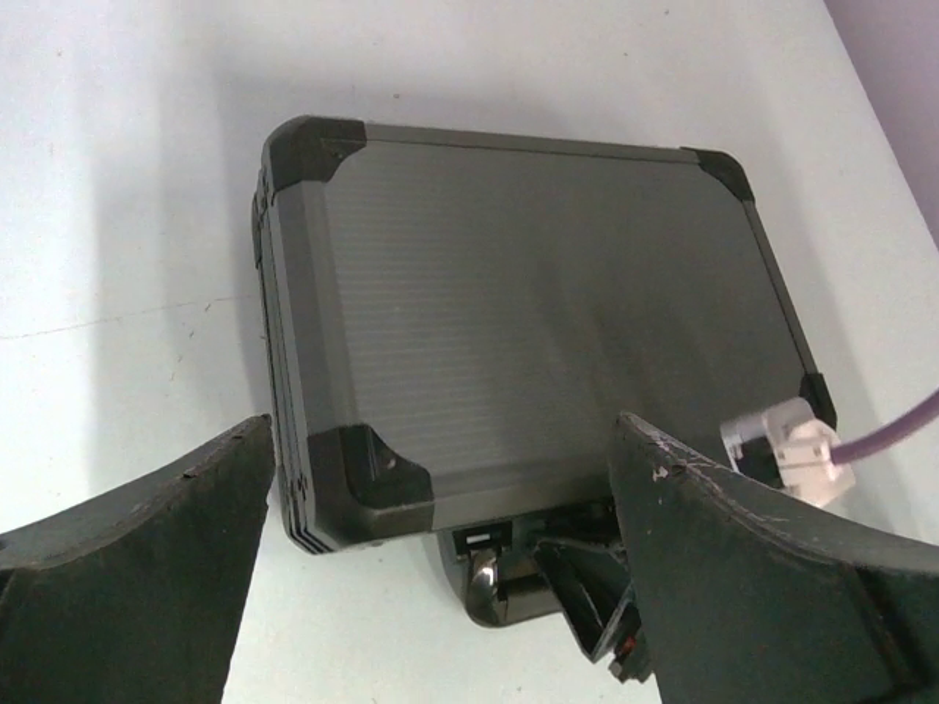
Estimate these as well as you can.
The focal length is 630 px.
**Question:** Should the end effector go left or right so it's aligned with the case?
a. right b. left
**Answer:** a. right

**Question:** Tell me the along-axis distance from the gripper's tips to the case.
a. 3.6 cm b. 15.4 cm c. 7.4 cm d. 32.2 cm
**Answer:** b. 15.4 cm

